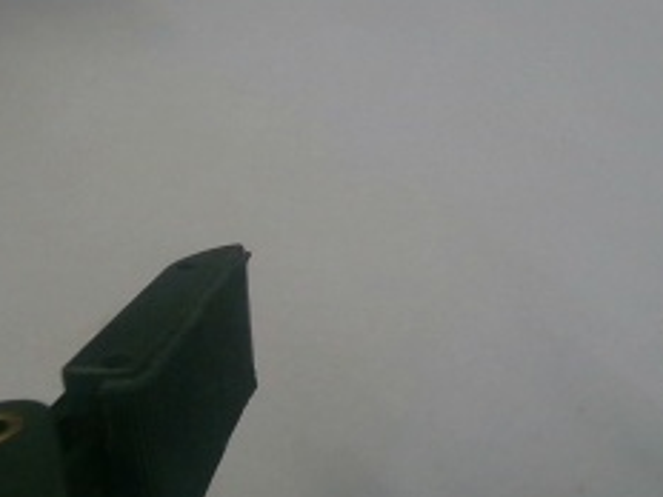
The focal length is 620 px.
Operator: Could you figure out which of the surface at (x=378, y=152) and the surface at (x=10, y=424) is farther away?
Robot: The surface at (x=378, y=152).
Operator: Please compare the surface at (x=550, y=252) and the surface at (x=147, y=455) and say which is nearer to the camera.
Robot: The surface at (x=147, y=455).
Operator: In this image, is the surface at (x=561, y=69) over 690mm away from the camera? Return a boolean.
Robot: False
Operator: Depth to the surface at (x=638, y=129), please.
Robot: 243mm.
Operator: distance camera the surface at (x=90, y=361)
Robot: 67mm.
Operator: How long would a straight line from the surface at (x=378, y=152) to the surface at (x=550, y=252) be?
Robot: 79mm.
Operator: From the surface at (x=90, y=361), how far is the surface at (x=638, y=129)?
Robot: 239mm.
